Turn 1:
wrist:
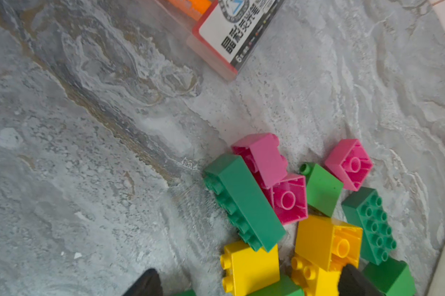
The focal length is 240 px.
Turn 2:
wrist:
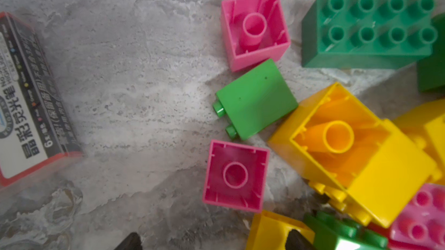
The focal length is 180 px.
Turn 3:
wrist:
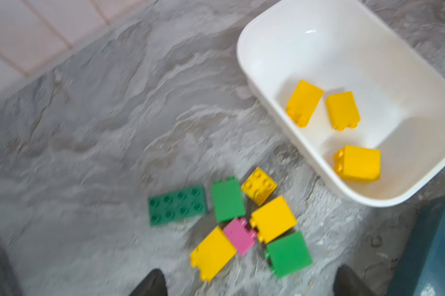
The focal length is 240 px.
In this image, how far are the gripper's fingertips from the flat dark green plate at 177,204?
19.9 centimeters from the fingertips.

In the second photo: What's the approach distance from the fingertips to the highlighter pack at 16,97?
Estimated 4.5 centimeters.

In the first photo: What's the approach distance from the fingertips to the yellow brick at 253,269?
Roughly 5.9 centimeters.

